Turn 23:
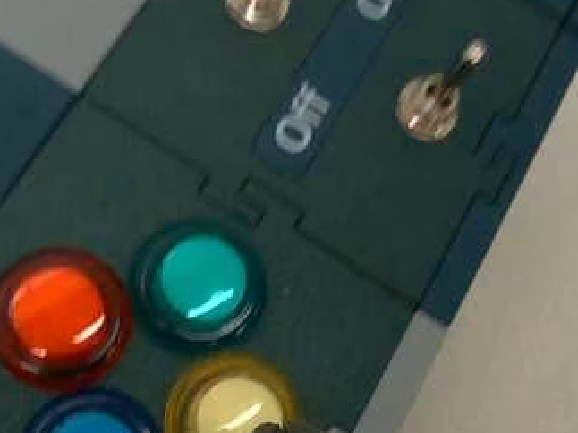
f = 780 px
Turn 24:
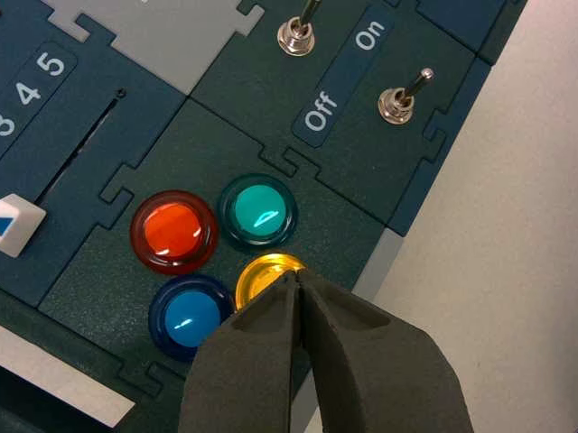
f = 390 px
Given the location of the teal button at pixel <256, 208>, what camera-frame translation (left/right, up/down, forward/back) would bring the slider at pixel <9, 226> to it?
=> 8.1 centimeters to the right, 0.6 centimeters up, 2.2 centimeters forward.
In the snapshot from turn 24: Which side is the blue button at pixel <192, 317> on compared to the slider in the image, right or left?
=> Right.
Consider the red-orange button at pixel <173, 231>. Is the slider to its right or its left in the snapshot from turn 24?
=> Left.
